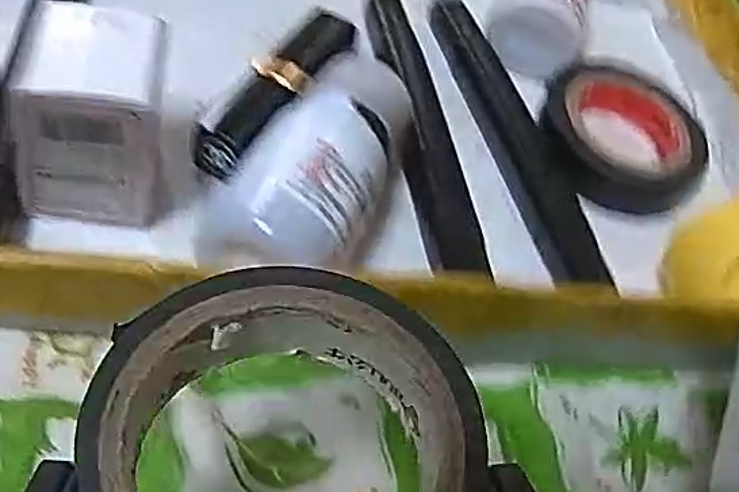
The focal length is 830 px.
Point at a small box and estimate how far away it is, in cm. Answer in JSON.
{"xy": [83, 106], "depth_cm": 18.9}
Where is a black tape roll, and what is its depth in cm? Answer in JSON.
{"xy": [339, 319], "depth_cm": 12.4}
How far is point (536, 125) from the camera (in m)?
0.255
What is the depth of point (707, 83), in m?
0.285
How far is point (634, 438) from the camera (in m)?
0.201
